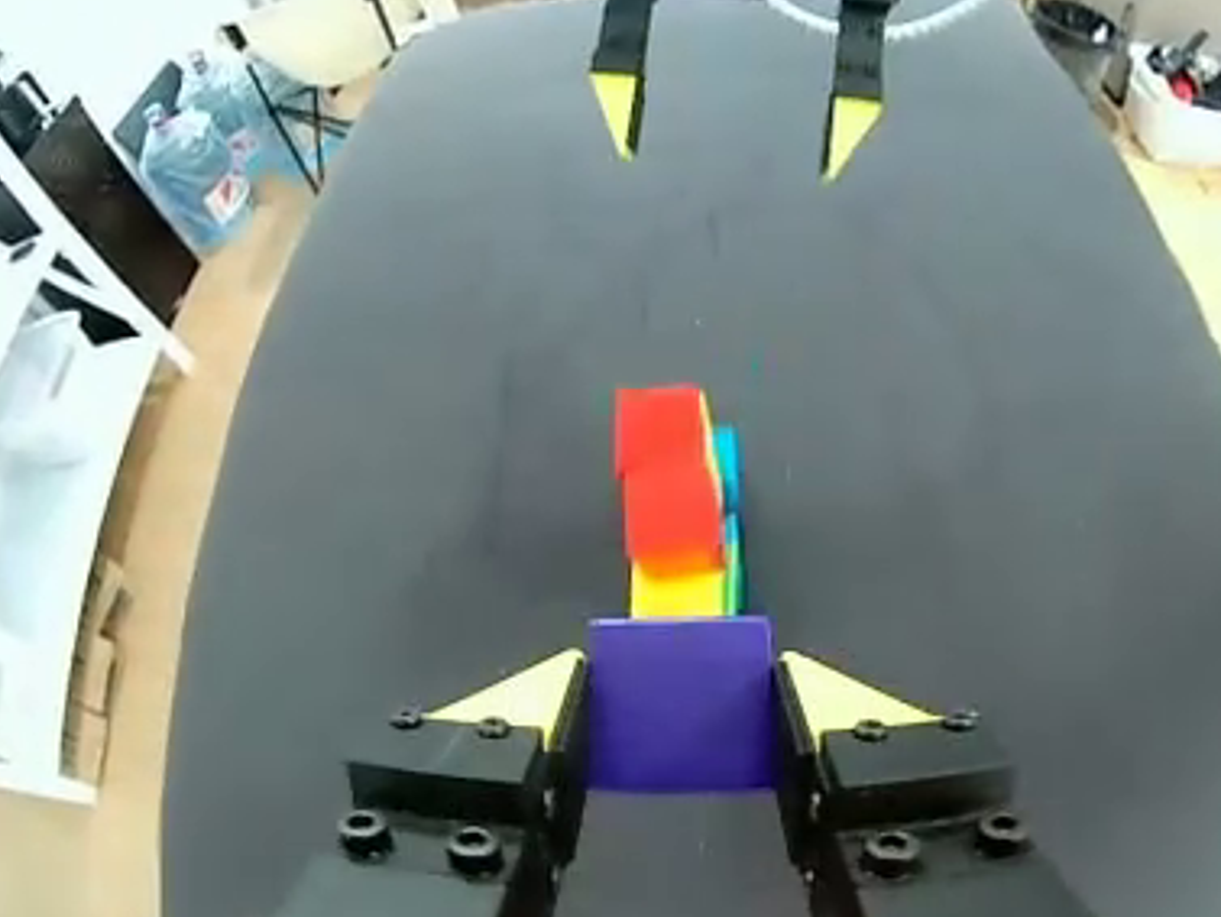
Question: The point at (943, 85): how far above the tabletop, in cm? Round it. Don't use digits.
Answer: Zero centimetres.

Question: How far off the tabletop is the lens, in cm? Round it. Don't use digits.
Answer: Thirty-two centimetres.

